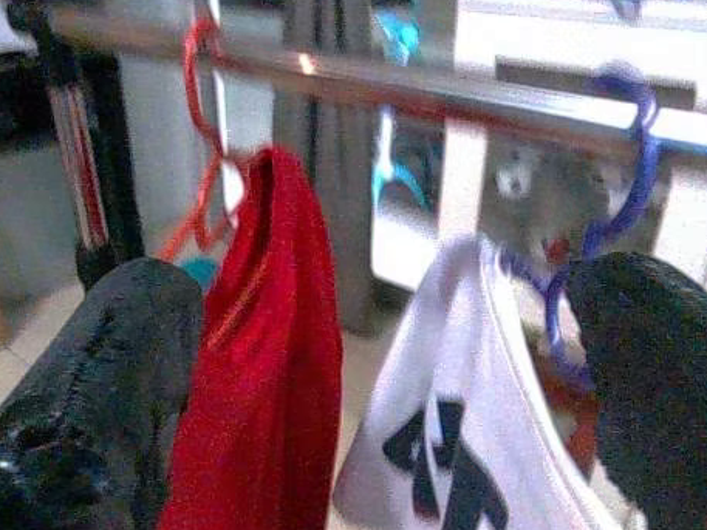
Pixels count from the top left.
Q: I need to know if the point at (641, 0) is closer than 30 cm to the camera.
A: No
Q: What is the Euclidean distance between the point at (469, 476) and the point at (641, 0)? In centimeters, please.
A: 57.6 cm
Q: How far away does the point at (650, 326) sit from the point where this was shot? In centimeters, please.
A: 8.2 cm
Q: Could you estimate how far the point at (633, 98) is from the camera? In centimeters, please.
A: 20.5 cm
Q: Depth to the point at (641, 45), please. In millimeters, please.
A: 667 mm
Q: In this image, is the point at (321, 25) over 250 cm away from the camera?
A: No
